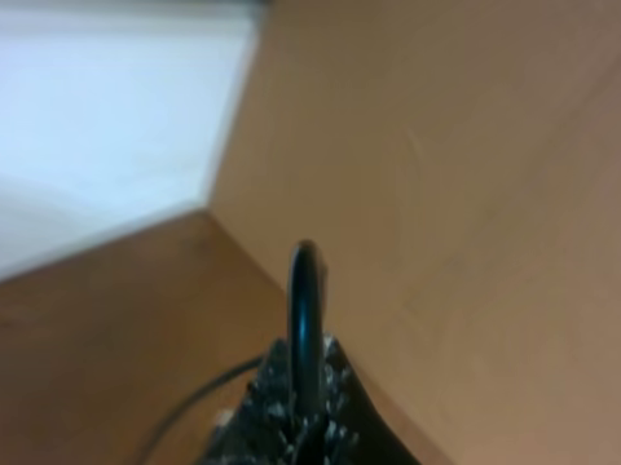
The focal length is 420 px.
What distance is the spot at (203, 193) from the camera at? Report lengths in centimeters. Around 82.1 centimeters.
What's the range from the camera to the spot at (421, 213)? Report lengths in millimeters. Looks like 576 millimeters.
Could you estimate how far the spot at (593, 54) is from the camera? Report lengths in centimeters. The spot at (593, 54) sits about 41.7 centimeters away.
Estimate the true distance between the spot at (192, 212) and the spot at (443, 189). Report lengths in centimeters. About 49.5 centimeters, straight-line.
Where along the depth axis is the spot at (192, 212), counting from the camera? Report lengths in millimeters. The spot at (192, 212) sits about 829 millimeters away.
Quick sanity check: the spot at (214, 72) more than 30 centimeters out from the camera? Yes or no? Yes.
